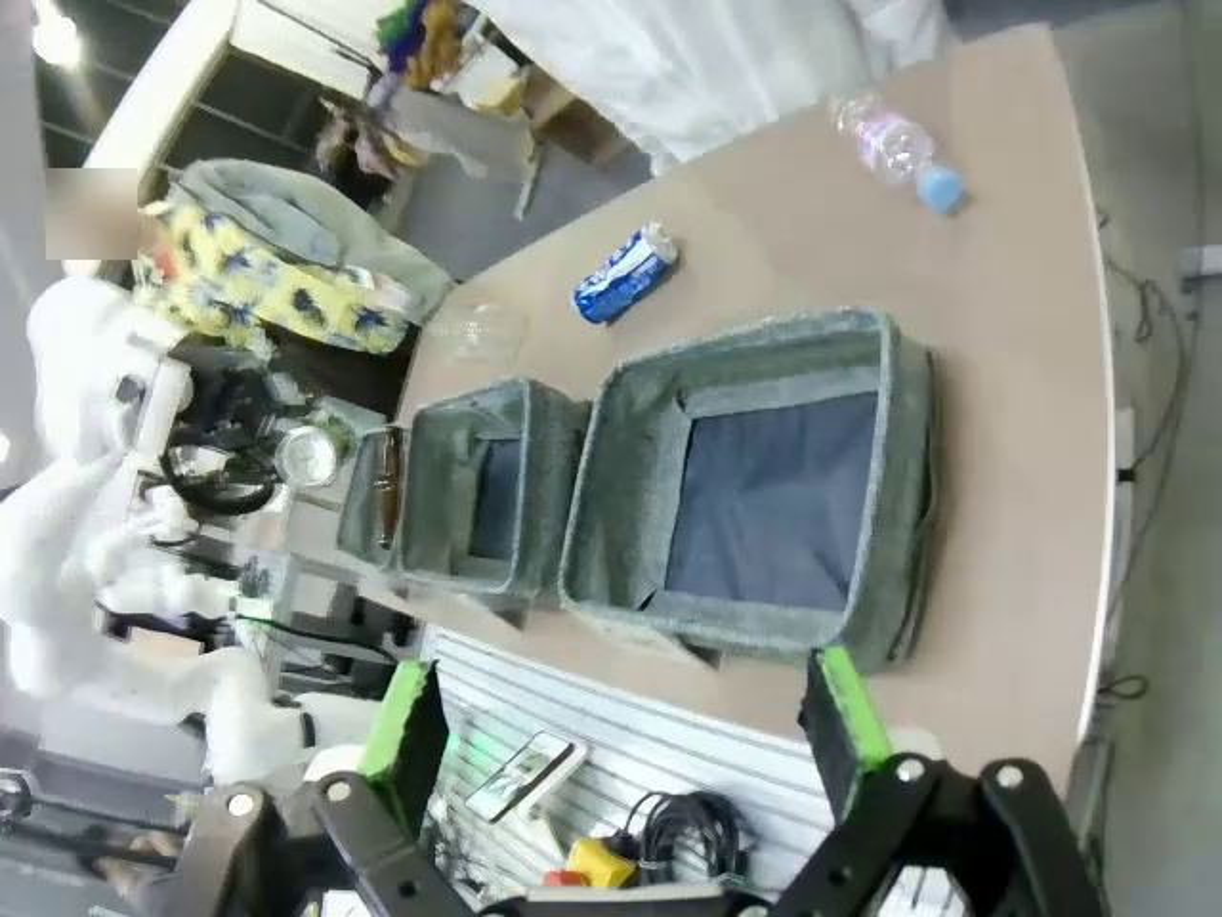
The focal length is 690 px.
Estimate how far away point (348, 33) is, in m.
3.696
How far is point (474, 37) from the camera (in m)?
2.248
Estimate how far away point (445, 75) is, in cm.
228.3
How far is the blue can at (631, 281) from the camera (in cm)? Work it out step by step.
True size ≈ 5.7 cm
Edge pixels: (609, 257), (644, 295)
Apparent size = √((644 - 609)² + (295 - 257)²) = 52 px
Distance from the camera = focal length × true size / apparent size = 690 × 5.7 / 52 = 75.6 cm
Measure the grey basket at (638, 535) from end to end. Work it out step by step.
True size ≈ 23.0 cm
Edge pixels: (732, 650), (775, 320)
Apparent size = √((775 - 732)² + (650 - 320)²) = 333 px
